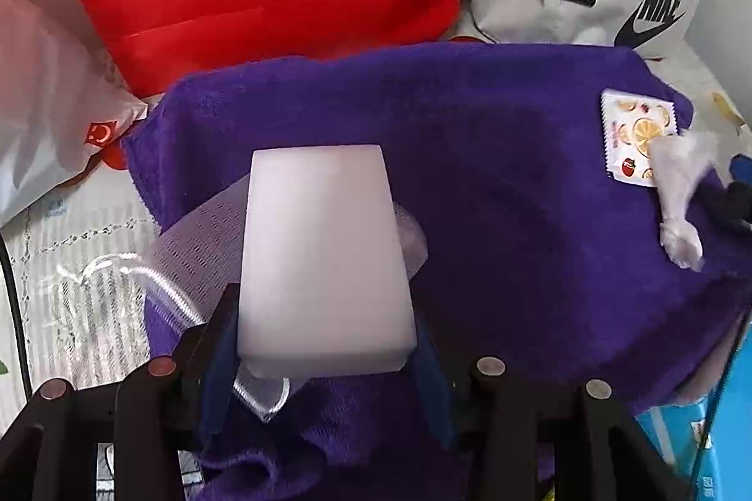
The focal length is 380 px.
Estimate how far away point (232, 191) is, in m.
0.167
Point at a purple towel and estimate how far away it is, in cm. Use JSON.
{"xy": [548, 265], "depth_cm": 16.6}
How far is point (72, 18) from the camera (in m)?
0.175
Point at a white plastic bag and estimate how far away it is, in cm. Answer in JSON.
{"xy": [22, 101], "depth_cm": 14.7}
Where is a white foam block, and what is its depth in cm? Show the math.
Position in the image: (324, 287)
Endpoints: (242, 265), (402, 257)
Size in pixels = √((402 - 242)² + (265 - 257)²) = 160 px
True size ≈ 4.9 cm
Distance = focal length × true size / size in pixels = 380 × 4.9 / 160 = 11.6 cm
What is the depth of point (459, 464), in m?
0.121
